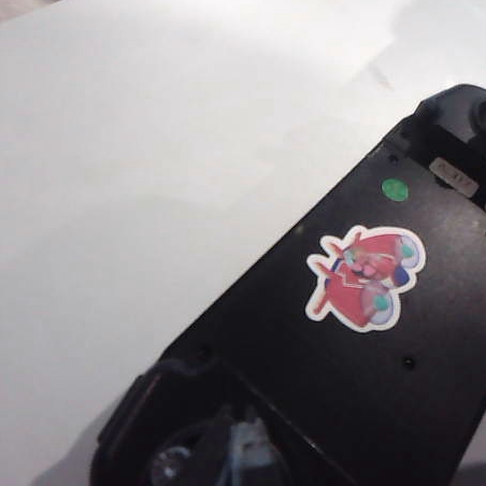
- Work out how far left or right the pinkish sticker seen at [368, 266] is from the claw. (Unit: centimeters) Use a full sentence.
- The lateral offset of the pinkish sticker seen at [368, 266] from the gripper fingertips is 4 cm to the right.
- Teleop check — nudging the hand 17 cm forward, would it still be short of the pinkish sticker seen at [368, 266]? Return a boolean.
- false
